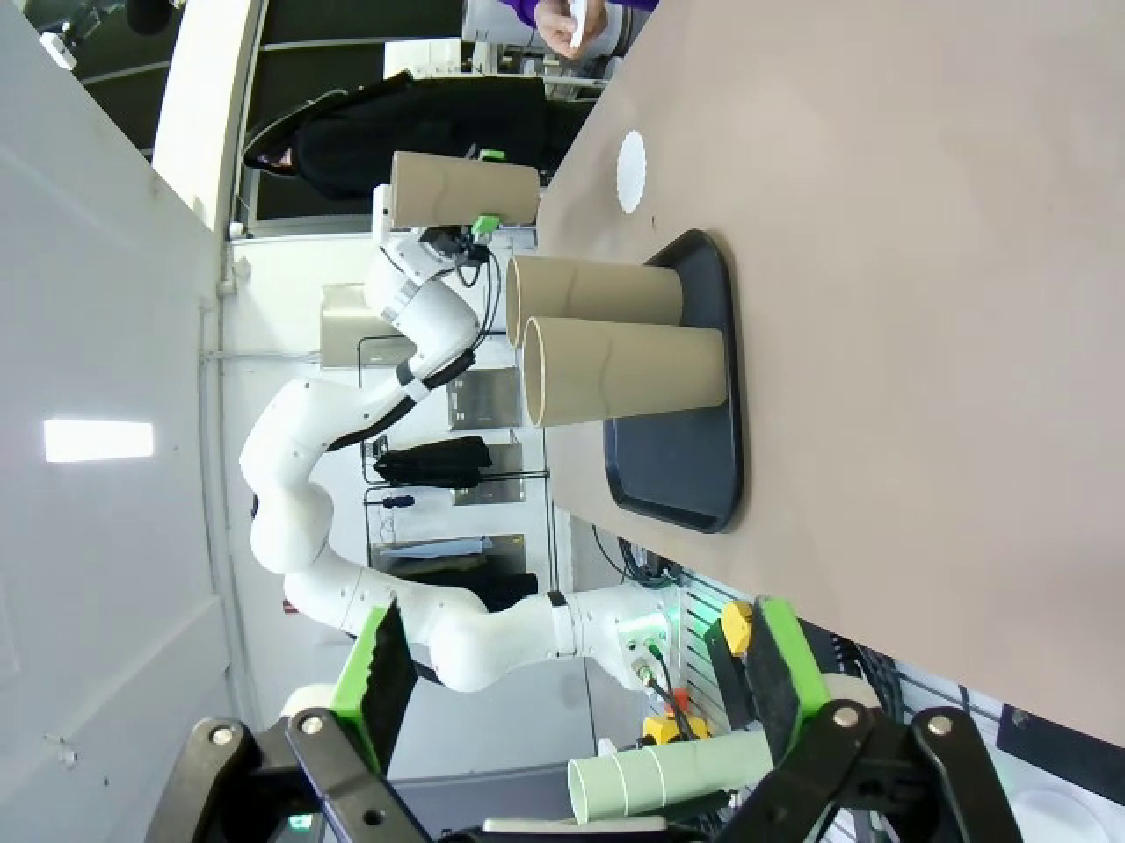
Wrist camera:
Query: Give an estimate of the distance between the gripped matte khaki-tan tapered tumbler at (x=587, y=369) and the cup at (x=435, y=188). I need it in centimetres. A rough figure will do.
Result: Approximately 33cm
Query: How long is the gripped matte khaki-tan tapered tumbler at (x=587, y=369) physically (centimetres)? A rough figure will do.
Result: Approximately 17cm
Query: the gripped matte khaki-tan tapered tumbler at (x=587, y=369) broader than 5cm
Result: Yes
